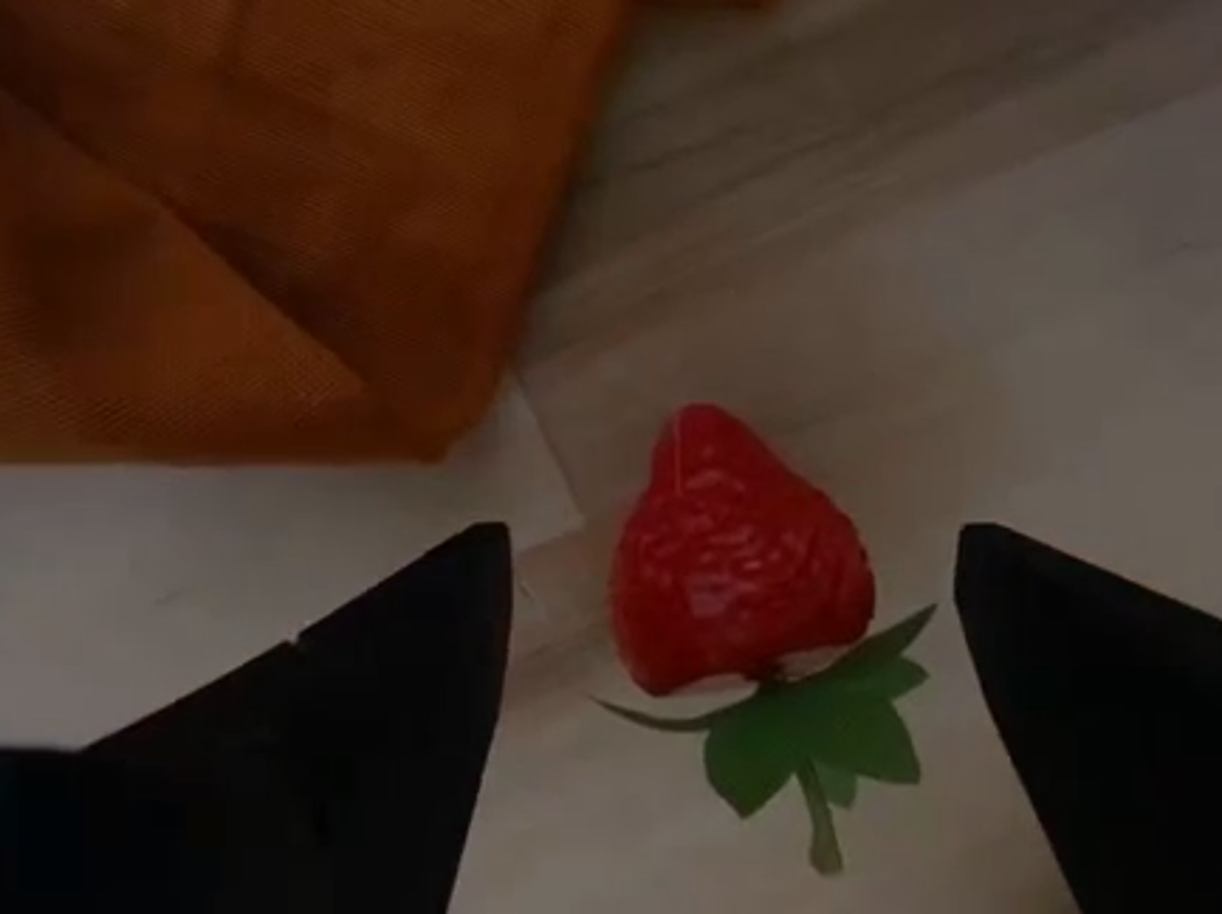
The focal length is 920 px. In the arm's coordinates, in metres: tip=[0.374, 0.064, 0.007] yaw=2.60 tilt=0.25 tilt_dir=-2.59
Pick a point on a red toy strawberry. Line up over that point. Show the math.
Red toy strawberry: pixel (740, 571)
Where the gripper would land: (740, 572)
Gap right in the image ≈ -0.002 m
Gap up in the image ≈ 0.002 m
Image right, in the arm's axes = (cos(yaw), sin(yaw)) = (cos(2.60), sin(2.60)) = (-0.857, 0.516)
Image up, in the arm's axes = (-sin(yaw), cos(yaw)) = (-0.516, -0.857)
Move = gap right × image right + gap up × image up = -0.002 × (-0.857, 0.516) + 0.002 × (-0.516, -0.857) = (0.001, -0.003) m
Goal = tip + move = (0.374, 0.064) + (0.001, -0.003) = (0.375, 0.061) m
Length of the move = √(0.001² + (-0.003)²) = 0.003 m
Lined up already (within 0.02 m)? 0.003 < 0.02, so yes
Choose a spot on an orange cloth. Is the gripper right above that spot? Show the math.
Orange cloth: pixel (170, 133)
Where the gripper would land: (740, 572)
Gap right in the image ≈ -0.065 m
Gap up in the image ≈ 0.051 m
Image right, in the arm's axes = (cos(yaw), sin(yaw)) = (cos(2.60), sin(2.60)) = (-0.857, 0.516)
Image up, in the arm's axes = (-sin(yaw), cos(yaw)) = (-0.516, -0.857)
Move = gap right × image right + gap up × image up = -0.065 × (-0.857, 0.516) + 0.051 × (-0.516, -0.857) = (0.029, -0.077) m
Goal = tip + move = (0.374, 0.064) + (0.029, -0.077) = (0.403, -0.013) m
Length of the move = √(0.029² + (-0.077)²) = 0.082 m
Lined up (within 0.02 m)? 0.082 ≥ 0.02, so no
